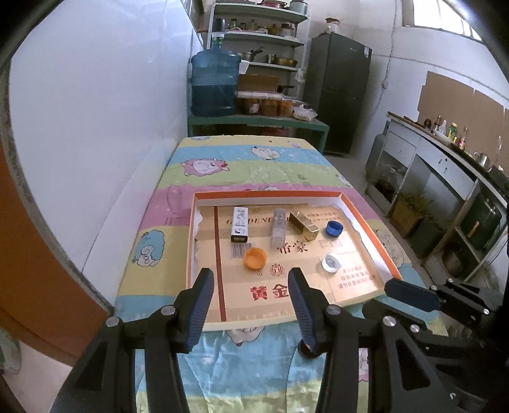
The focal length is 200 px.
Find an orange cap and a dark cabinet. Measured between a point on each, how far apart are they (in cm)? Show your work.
Orange cap: pixel (254, 258), depth ≈ 26.5 cm
Dark cabinet: pixel (337, 89), depth ≈ 159.2 cm
Gap across the image ≈ 174.3 cm
Depth gap = 159.2 − 26.5 = 132.7 cm
Straight-line distance = √(gap across the image² + depth gap²) = √(174.3² + 132.7²) = 219.1 cm
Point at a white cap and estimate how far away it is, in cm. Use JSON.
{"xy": [331, 263], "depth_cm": 27.2}
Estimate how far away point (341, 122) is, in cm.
188.2
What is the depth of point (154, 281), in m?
0.230
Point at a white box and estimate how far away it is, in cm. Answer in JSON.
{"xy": [240, 220], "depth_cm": 31.3}
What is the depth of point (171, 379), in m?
0.041
